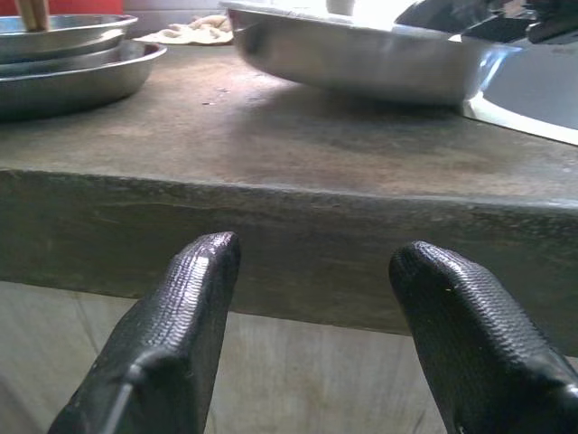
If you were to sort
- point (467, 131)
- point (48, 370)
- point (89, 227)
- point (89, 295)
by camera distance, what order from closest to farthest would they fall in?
point (89, 227) → point (467, 131) → point (89, 295) → point (48, 370)

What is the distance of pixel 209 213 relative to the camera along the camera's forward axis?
157mm

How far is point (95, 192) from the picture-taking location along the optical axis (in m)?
0.163

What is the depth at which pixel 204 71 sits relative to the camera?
34.7cm

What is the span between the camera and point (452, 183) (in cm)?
14.7

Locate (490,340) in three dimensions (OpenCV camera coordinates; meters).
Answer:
(0.033, 0.021, 0.061)

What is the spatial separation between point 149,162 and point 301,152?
7.0 centimetres

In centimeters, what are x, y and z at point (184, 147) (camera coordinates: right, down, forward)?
(-5.4, -3.3, 18.4)

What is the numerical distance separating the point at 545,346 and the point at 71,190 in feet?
0.586

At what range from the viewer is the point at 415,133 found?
19.7 centimetres

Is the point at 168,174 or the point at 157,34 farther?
the point at 157,34

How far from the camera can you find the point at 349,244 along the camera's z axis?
0.153m

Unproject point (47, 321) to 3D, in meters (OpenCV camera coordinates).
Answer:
(-0.181, 0.080, 0.269)

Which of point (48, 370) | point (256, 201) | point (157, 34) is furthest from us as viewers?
point (157, 34)

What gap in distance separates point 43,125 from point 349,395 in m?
0.258

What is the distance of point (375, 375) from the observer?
23.3 cm

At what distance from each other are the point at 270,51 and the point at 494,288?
0.607 feet

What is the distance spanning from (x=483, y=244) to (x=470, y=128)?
0.284ft

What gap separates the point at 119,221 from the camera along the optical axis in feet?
0.553

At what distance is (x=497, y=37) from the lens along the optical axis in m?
0.200

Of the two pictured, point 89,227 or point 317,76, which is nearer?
point 89,227

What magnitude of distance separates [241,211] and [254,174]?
1.7 centimetres

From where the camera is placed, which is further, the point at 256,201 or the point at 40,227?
the point at 40,227
